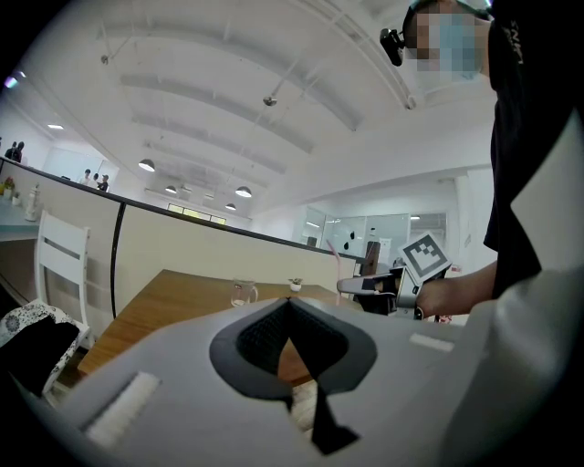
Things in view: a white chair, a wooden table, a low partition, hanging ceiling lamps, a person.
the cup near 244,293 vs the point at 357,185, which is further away The point at 357,185
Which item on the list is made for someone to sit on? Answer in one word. Chair
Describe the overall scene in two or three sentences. A wide-angle view from a gripper shows a bright indoor room with a white ceiling and hanging lamps. A wooden table with a clear glass mug on it stands beside a low partition, with a white chair to the left. On the right, a person in a dark top and a face mask is holding a device with a patterned square panel.
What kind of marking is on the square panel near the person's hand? It has a blocky black-and-white pattern, like a fiducial marker.
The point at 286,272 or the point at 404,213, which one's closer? The point at 286,272
